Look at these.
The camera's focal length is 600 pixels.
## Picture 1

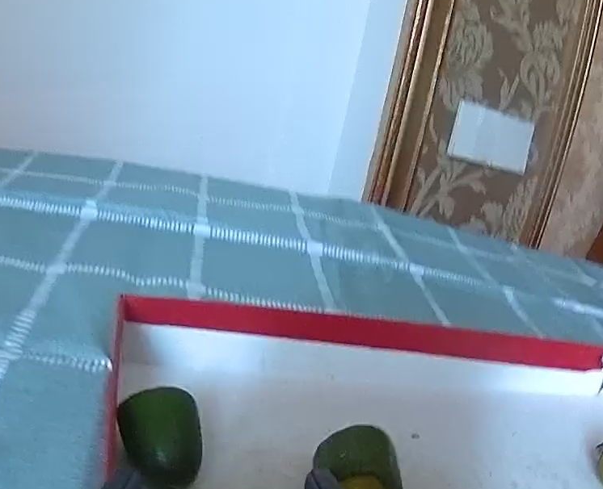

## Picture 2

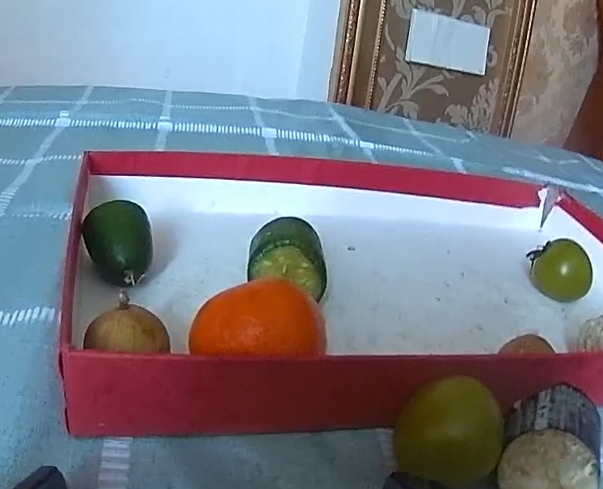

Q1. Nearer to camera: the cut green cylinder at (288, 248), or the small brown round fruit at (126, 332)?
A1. the small brown round fruit

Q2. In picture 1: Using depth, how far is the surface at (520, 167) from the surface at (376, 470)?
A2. 35 inches

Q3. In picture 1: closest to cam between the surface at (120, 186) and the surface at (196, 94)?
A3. the surface at (120, 186)

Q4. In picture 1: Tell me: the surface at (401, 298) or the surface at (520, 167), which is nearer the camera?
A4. the surface at (401, 298)

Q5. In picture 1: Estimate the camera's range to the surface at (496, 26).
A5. 34 inches

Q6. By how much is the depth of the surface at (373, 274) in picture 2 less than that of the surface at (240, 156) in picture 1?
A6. 23 inches

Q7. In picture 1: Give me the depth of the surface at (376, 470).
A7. 8 inches

